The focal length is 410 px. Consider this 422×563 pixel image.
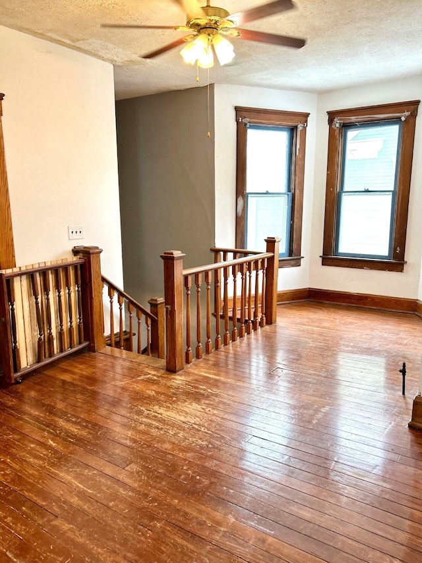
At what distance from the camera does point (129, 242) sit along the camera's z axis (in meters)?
6.09

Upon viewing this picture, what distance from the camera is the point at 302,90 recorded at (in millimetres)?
5352

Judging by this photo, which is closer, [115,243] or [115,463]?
[115,463]

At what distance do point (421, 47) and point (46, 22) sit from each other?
10.7 ft

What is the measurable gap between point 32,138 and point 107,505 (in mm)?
2907

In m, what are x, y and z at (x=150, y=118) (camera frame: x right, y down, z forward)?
(-0.83, -2.22, 5.54)

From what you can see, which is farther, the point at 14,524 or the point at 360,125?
the point at 360,125

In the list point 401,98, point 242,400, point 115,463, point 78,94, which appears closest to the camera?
point 115,463

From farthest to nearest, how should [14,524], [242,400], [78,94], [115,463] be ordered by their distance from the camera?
1. [78,94]
2. [242,400]
3. [115,463]
4. [14,524]

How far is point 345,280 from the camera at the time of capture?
18.4ft

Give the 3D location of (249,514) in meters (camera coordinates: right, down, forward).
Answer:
(0.17, 1.03, 1.80)

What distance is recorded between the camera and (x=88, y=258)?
3584 mm

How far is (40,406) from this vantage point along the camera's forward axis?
2746 mm

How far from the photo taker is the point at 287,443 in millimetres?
2328

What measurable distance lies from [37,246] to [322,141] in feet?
13.0

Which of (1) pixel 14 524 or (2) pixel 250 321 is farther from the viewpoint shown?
(2) pixel 250 321

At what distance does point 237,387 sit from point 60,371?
145 cm

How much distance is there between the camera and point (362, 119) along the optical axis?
5168 millimetres

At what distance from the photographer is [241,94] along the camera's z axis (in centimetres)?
510

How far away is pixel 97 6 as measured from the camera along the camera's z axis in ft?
9.39

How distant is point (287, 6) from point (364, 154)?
3.35 metres

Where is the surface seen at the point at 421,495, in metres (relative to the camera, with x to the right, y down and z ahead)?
(0.99, 1.00, 1.91)

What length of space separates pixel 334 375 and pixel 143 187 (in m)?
3.81
